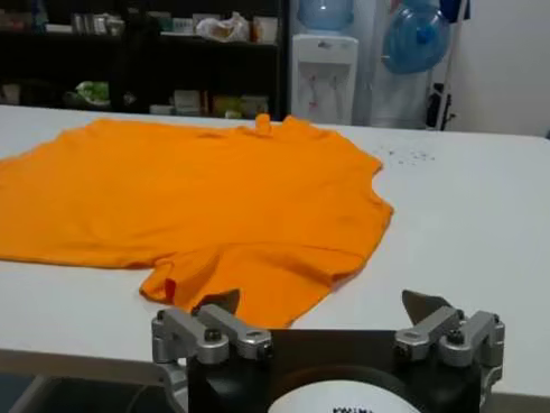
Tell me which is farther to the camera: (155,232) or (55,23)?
(55,23)

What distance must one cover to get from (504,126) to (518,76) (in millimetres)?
279

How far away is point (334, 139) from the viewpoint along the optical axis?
654 millimetres

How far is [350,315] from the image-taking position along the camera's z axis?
29.1 centimetres

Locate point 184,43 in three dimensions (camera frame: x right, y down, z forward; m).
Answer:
(-0.422, -0.763, 1.755)

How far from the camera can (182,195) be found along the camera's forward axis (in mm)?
471

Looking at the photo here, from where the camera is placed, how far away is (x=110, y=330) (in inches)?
11.09

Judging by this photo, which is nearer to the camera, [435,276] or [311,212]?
[435,276]

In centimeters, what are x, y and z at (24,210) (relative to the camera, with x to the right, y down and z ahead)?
(-28.5, 0.5, 44.0)

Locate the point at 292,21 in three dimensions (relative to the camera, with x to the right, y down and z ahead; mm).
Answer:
(92, -923, 1834)

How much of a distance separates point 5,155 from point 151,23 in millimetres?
1061

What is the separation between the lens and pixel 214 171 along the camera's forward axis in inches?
21.36

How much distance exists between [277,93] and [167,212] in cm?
150.1

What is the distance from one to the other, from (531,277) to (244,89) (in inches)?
76.21

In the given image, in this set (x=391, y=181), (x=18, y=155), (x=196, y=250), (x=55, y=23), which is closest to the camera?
(x=196, y=250)

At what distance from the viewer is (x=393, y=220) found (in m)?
0.421

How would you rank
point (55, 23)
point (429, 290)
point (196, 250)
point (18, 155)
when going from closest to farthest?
point (429, 290)
point (196, 250)
point (18, 155)
point (55, 23)

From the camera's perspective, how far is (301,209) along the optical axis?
1.444ft

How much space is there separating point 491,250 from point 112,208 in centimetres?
42.5

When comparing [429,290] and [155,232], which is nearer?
[429,290]

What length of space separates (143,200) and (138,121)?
342 millimetres

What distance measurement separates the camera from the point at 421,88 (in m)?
1.996

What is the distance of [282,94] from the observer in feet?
6.129
